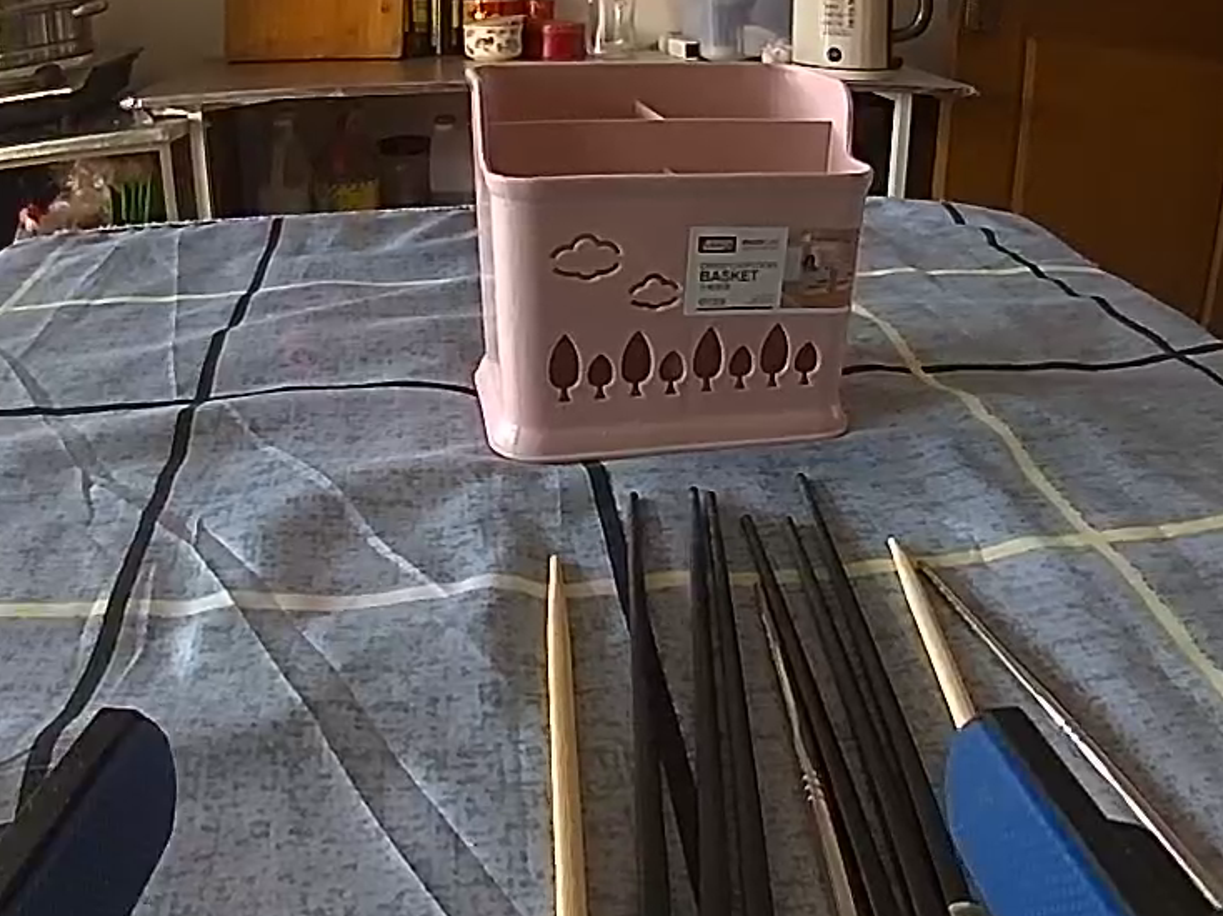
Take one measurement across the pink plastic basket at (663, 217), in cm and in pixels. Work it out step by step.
Actual span ≈ 14.4 cm
Opposite edges: (480, 262), (855, 257)
Span in the image = √((855 - 480)² + (262 - 257)²) = 375 px
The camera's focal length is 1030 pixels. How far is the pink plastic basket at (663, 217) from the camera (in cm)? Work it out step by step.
Depth = focal length · actual span / span in the image = 1030 · 14.4 / 375 = 39.6 cm
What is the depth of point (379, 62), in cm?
157.7
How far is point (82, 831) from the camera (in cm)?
8.4
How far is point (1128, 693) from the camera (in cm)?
26.1
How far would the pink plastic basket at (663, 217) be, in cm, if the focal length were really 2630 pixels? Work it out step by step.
Depth = focal length · actual span / span in the image = 2630 · 14.4 / 375 = 101.0 cm
